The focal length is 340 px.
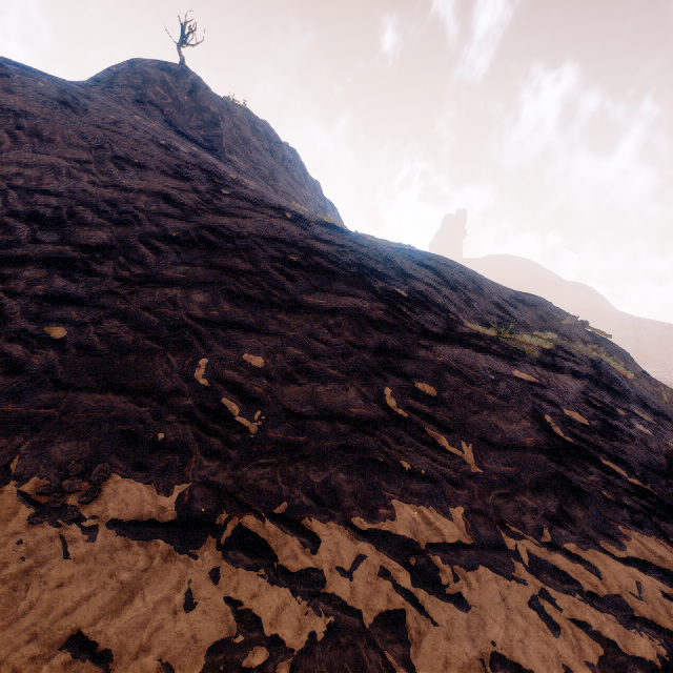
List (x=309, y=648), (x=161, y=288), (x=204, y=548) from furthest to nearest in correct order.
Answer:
1. (x=161, y=288)
2. (x=204, y=548)
3. (x=309, y=648)

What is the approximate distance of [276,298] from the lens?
285 inches

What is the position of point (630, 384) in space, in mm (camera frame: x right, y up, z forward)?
(8223, -1339, 9414)

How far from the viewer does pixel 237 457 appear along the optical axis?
390cm

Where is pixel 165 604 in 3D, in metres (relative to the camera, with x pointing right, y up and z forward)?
(-1.27, -1.99, 2.50)

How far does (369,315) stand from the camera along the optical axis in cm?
749

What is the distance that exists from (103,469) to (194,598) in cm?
161

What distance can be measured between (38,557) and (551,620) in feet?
14.0

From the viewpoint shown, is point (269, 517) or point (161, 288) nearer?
point (269, 517)

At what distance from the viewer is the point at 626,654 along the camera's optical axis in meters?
2.82

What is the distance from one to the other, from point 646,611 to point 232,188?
13773 mm

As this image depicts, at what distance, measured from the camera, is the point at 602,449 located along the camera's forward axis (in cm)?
570

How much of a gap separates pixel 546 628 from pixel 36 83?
2156cm

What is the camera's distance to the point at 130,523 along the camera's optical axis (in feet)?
9.95

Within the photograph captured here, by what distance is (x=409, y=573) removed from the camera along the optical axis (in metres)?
3.11

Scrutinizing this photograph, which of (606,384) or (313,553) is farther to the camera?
(606,384)

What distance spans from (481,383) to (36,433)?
667cm

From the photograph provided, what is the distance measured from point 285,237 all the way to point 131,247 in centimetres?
390

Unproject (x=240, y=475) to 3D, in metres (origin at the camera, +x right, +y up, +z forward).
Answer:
(-1.06, -1.53, 3.70)

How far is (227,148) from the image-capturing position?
22828mm

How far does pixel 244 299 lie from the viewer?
696 cm

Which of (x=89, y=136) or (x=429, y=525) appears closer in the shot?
(x=429, y=525)

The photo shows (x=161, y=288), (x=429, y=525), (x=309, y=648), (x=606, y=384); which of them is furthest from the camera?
(x=606, y=384)
